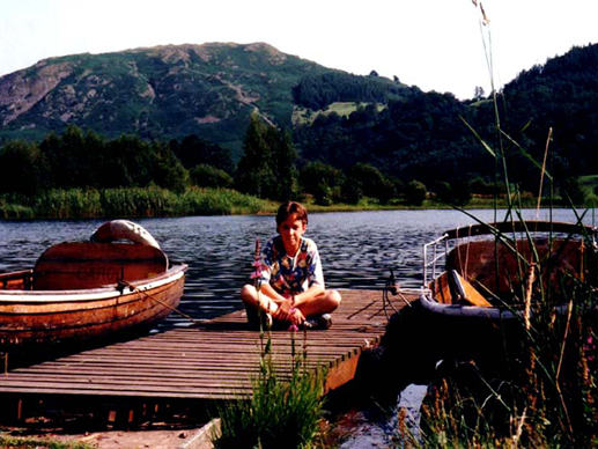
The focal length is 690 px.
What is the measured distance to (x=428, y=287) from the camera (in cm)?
882

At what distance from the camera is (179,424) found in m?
5.78

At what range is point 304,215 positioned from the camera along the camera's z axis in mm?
7747

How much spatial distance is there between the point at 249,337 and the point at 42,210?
45870 mm

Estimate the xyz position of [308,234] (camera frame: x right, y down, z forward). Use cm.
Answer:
(49, 53, 3673)

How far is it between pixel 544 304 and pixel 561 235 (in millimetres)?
10177

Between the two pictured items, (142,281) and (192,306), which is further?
(192,306)

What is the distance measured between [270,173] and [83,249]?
69.0 metres

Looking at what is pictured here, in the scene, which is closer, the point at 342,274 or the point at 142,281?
the point at 142,281

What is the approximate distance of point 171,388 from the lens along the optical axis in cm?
588

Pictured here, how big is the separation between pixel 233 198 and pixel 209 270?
124 ft

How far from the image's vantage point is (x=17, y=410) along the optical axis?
582 centimetres

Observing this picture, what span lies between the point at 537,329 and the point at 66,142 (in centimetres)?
6683

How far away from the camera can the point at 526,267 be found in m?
3.80

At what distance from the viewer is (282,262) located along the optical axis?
806cm

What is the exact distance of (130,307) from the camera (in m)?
9.19

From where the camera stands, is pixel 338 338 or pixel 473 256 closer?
pixel 338 338

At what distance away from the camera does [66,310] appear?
7.76 m

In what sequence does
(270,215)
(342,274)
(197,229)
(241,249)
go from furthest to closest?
(270,215)
(197,229)
(241,249)
(342,274)

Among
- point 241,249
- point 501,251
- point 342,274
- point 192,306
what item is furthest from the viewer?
point 241,249

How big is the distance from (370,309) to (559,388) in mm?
6626

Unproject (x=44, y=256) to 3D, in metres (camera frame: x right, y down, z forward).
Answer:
(-3.84, 0.48, 10.35)

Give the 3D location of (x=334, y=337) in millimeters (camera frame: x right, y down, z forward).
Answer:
(421, 1324, 8083)
